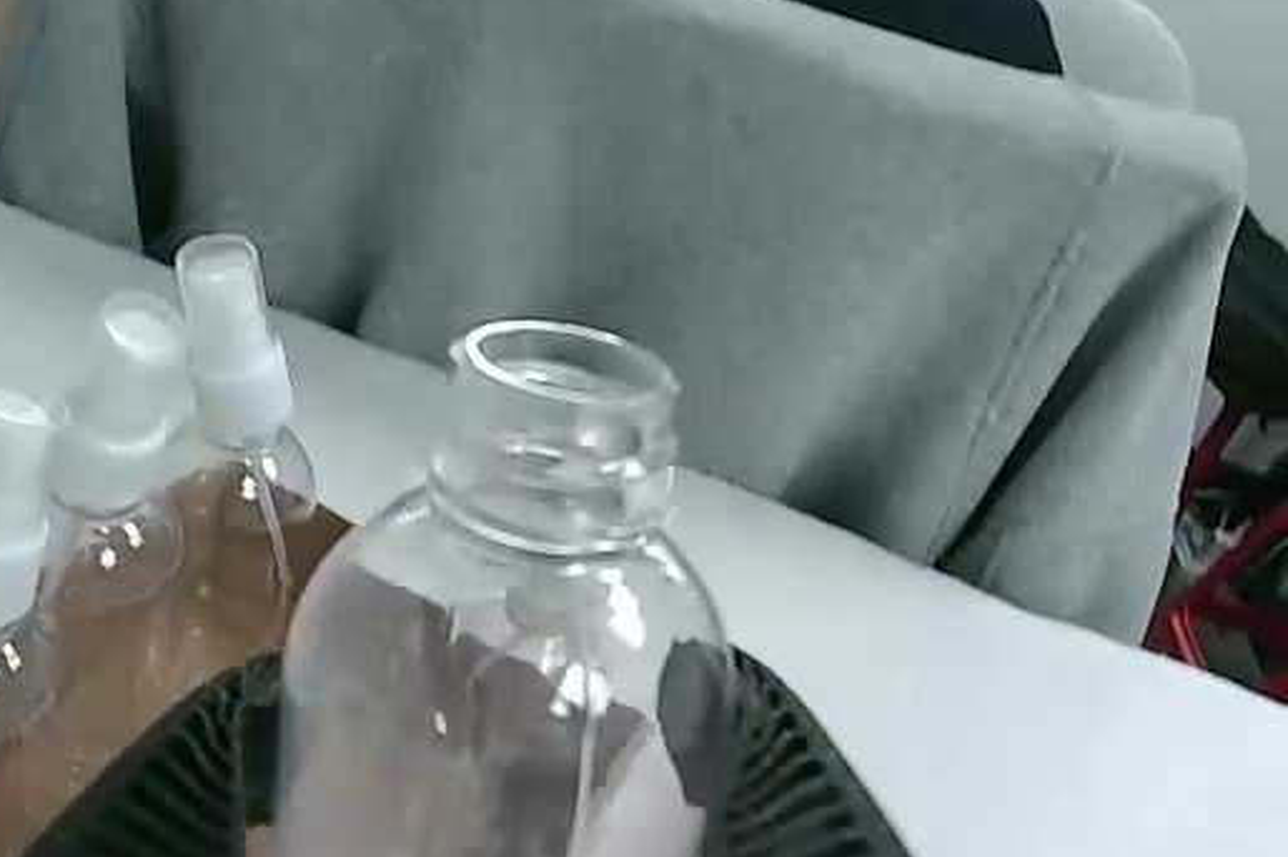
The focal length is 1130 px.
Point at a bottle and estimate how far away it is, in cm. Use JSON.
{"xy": [504, 732], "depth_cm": 11.0}
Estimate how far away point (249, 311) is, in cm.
24.8
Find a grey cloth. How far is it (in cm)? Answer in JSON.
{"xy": [923, 269], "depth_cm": 40.3}
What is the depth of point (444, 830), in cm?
11.4
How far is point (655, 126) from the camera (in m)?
0.399
